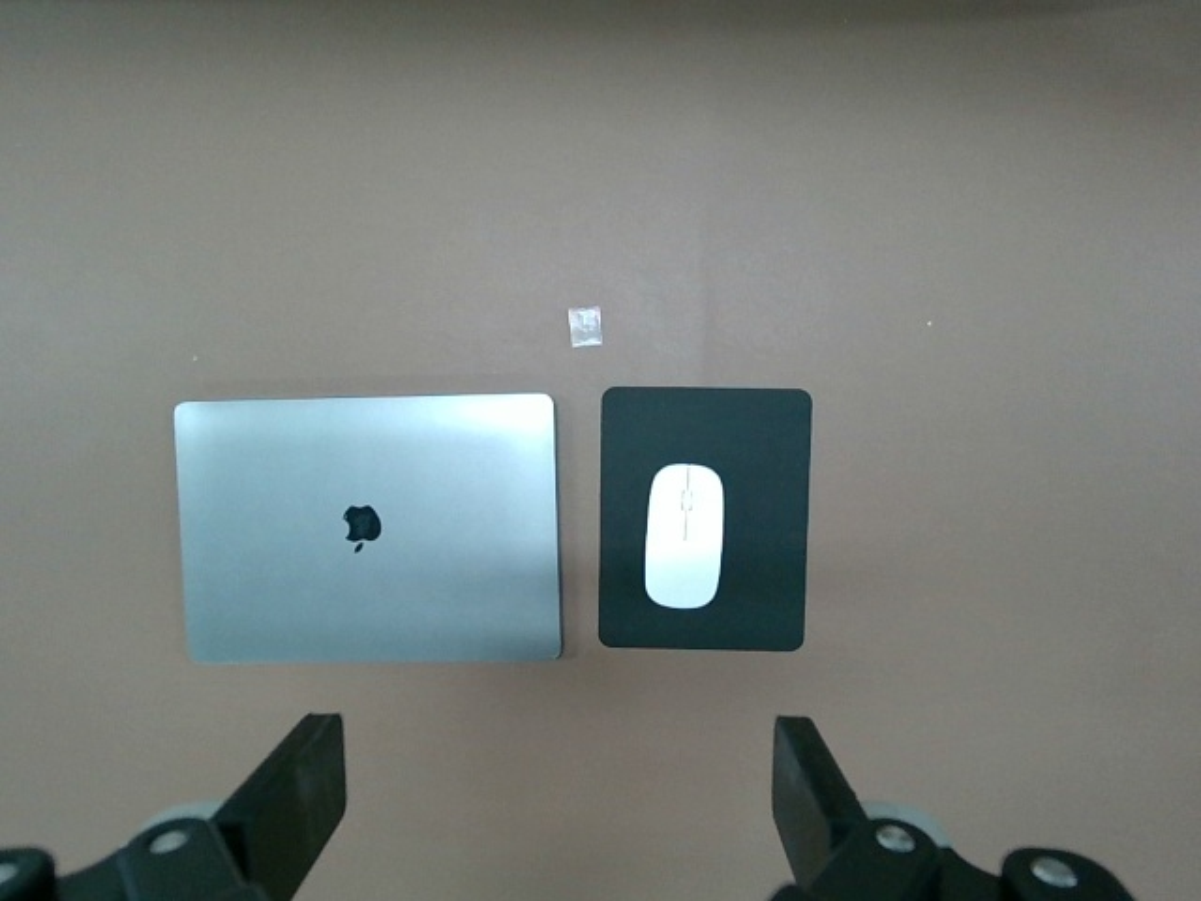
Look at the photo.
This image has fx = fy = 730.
Measured end to end, the laptop is approximately 12.1 inches.
The real width of the white mouse is roughly 2.3 inches.
In real life, the white mouse is about 4.5 inches long.
The small white scrap near 582,318 lies at roughly 22.3 inches from the camera.
